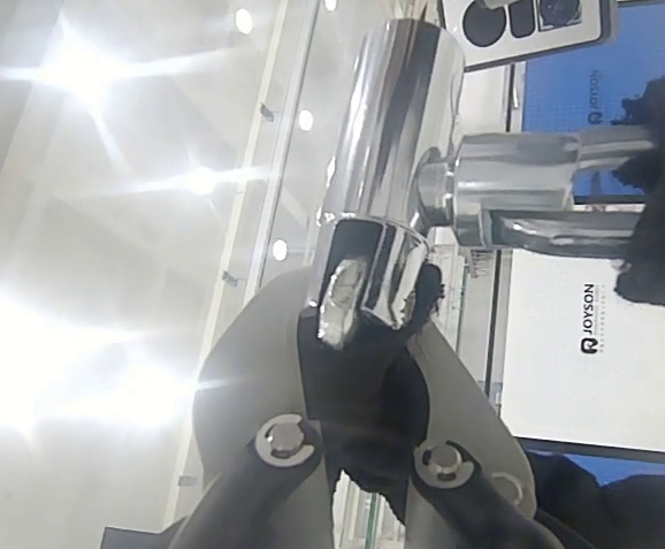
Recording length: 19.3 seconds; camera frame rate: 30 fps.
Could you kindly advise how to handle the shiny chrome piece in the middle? Hold firmly, avoid scratching it
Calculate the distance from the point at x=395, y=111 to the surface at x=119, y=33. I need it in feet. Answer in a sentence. The segment joining the point at x=395, y=111 and the surface at x=119, y=33 has a length of 15.9 ft.
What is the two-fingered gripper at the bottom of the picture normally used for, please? Grasping and holding objects
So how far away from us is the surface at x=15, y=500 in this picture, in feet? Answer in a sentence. The camera sees the surface at x=15, y=500 at a depth of 12.1 ft.
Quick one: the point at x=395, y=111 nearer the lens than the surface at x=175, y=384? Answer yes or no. Yes
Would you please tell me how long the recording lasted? The recording lasted 19.3 seconds.
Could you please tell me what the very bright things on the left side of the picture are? Ceiling lights
